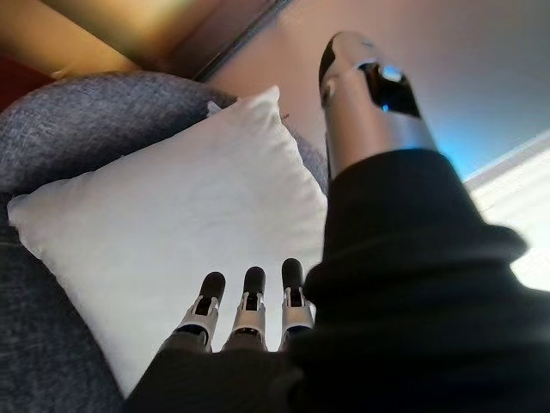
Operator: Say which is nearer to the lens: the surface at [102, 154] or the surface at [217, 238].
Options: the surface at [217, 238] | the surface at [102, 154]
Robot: the surface at [217, 238]
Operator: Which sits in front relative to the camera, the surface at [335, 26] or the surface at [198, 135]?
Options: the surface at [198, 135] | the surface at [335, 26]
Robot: the surface at [198, 135]
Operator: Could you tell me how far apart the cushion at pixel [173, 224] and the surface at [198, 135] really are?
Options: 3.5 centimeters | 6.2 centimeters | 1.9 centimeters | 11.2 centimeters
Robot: 11.2 centimeters
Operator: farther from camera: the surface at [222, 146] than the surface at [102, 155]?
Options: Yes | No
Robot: No
